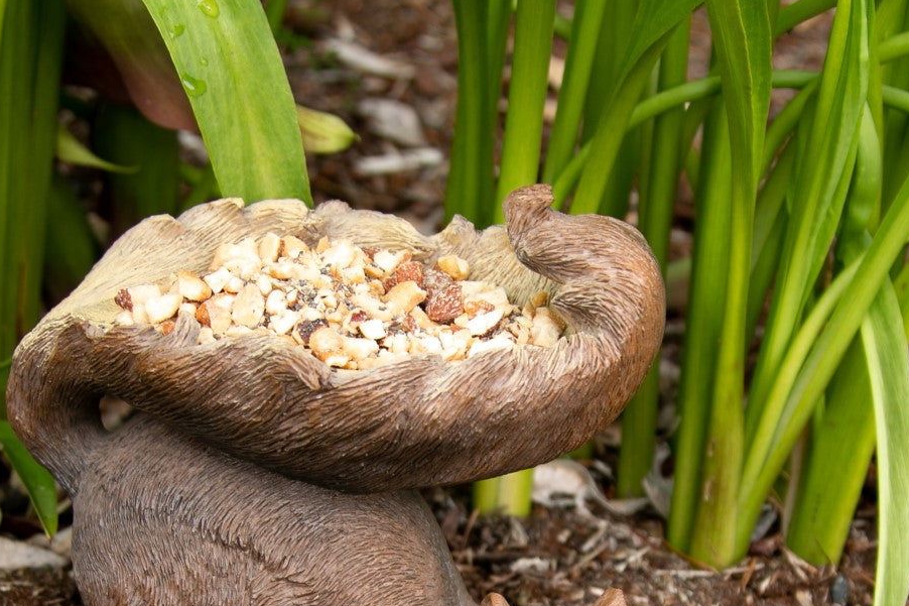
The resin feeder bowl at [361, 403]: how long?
8.3 inches
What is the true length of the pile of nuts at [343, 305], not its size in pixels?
5.9 inches
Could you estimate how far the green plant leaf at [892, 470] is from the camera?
28.5 inches
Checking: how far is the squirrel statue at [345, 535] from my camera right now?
27.8 inches
